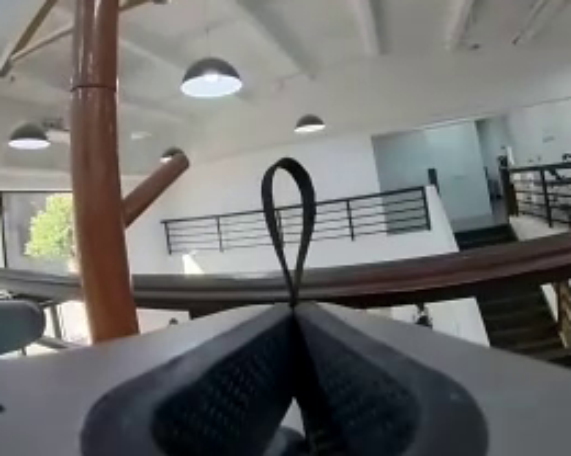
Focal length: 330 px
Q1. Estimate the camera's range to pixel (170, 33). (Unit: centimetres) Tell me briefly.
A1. From the lens, pixel (170, 33) is about 353.2 cm away.

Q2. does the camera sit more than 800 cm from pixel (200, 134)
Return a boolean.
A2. false

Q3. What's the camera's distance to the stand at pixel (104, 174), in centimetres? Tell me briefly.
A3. The stand at pixel (104, 174) lies at roughly 19.6 cm from the camera.

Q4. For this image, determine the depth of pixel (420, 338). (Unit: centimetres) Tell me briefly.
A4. The camera sees pixel (420, 338) at a depth of 8.8 cm.

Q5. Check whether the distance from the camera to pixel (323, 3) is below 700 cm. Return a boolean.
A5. true

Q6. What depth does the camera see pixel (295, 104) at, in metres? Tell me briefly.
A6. Pixel (295, 104) has a depth from the camera of 5.604 m.

